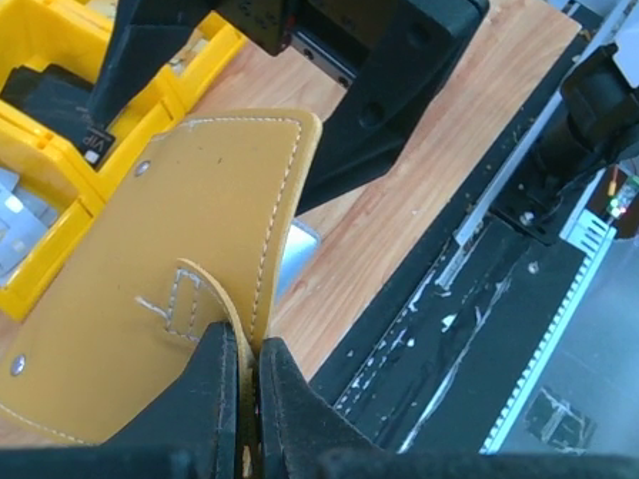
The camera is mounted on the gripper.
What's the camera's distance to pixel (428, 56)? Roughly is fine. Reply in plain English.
Depth: 8 in.
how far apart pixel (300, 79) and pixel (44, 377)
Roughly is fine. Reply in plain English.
Best guess: 21 in.
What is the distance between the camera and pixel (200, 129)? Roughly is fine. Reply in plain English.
Somewhere near 7 in.
